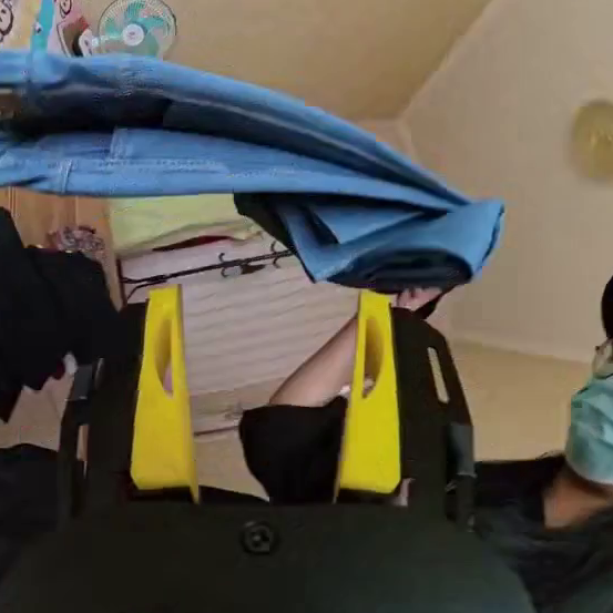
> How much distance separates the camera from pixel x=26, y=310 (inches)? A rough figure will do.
I'd say 18 in.
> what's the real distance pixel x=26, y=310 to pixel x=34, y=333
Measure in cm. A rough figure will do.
~5 cm
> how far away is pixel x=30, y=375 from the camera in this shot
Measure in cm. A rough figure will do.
Approximately 48 cm.
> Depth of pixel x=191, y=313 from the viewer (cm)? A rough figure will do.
227 cm.
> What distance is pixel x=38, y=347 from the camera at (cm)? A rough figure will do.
Its depth is about 50 cm.
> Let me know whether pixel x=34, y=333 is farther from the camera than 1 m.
No
